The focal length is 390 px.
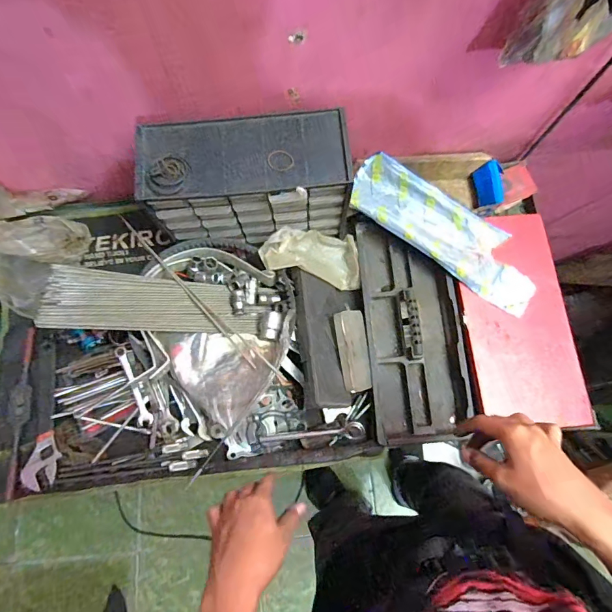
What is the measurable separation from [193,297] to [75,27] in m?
0.357

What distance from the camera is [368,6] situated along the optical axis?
454mm

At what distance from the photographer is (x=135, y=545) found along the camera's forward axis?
1.249m

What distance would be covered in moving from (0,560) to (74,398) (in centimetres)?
112.6

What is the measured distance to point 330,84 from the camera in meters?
0.557

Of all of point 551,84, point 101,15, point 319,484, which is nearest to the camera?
point 101,15

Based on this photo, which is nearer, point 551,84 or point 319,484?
point 551,84

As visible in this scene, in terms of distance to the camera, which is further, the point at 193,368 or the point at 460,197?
the point at 460,197

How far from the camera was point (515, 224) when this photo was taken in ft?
2.300

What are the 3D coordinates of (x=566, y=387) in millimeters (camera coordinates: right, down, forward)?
(427, 134, 633)

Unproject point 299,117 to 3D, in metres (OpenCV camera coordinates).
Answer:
(-0.009, -0.267, 0.546)

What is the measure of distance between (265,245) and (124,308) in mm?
235

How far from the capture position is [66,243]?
0.659m

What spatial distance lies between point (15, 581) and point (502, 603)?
4.980ft

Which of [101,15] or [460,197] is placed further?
[460,197]

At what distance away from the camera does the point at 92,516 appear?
1.286 meters

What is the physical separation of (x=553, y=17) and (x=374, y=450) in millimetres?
588

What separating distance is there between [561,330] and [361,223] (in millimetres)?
385

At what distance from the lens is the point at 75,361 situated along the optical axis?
0.660 metres

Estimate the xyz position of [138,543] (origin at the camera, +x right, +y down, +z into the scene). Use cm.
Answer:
(-54.7, 77.4, 125.8)

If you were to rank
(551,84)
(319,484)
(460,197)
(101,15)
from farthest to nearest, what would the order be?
(319,484), (460,197), (551,84), (101,15)

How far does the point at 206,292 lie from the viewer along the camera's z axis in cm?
63.2

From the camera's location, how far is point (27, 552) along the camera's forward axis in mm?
1239
